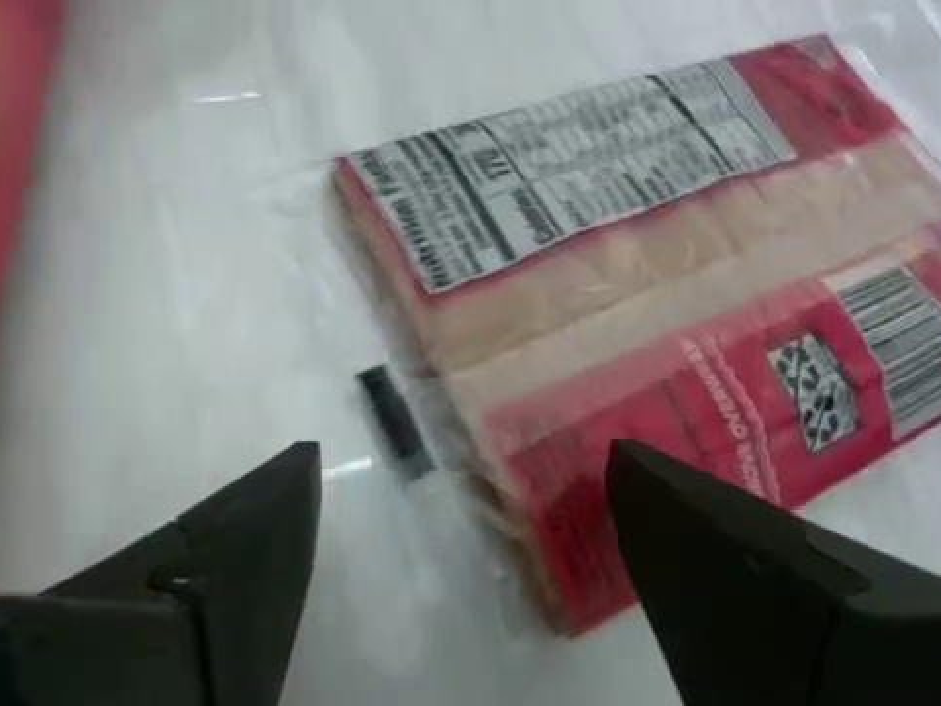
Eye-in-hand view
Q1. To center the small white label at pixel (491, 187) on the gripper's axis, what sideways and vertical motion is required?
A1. Move 1 centimetre to the right and 4 centimetres up.

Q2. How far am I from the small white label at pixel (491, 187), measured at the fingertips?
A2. The gap is 6 centimetres.

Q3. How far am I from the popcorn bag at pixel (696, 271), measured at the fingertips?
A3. The gap is 7 centimetres.

